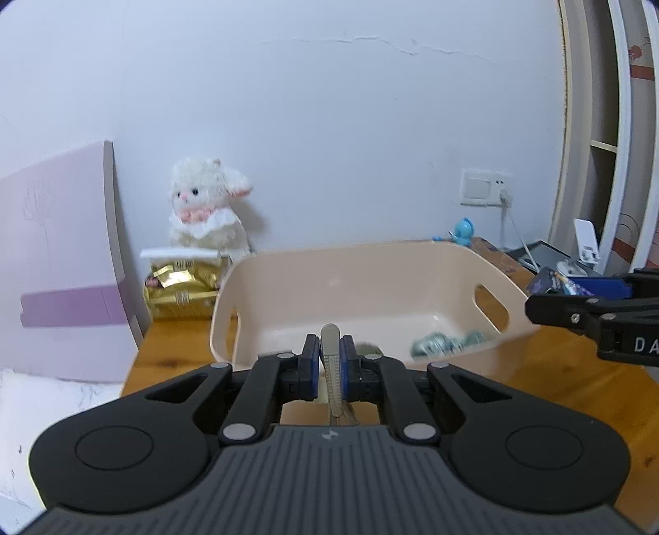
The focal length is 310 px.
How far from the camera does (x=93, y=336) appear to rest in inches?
21.00

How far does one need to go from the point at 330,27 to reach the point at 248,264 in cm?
50.4

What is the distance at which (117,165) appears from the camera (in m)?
0.511

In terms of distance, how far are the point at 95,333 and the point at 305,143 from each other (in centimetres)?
62.4

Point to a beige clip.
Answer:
(330, 358)

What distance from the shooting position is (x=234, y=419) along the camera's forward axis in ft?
0.208

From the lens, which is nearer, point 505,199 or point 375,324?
point 375,324

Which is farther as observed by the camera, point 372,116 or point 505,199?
point 505,199

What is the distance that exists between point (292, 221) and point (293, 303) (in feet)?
0.975

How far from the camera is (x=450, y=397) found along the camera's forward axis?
0.235 feet

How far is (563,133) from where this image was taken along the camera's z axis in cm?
66.4

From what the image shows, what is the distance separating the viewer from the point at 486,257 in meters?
0.633

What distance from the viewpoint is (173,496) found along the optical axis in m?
0.037

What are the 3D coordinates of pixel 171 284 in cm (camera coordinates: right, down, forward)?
(-24.2, 2.6, 42.5)

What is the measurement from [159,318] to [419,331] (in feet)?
1.293

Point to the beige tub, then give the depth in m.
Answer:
(371, 264), 0.390 m

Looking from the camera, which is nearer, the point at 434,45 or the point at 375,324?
the point at 375,324

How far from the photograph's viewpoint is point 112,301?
523 millimetres

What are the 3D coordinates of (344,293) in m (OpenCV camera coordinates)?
(0.019, 0.034, 0.400)
